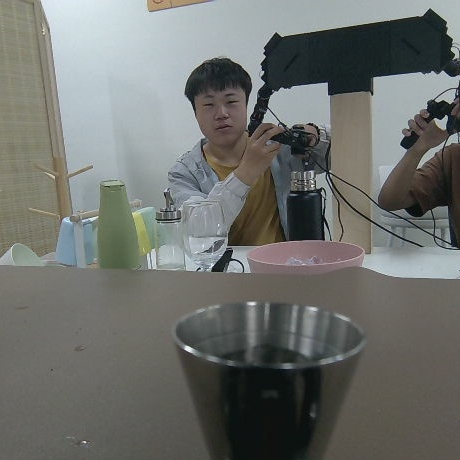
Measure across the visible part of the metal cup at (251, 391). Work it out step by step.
True size ≈ 6.3 cm
Opposite edges: (190, 391), (346, 391)
Apparent size = 346 − 190 = 156 px
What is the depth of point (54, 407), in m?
0.32
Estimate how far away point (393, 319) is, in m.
0.44
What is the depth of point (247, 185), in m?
1.26
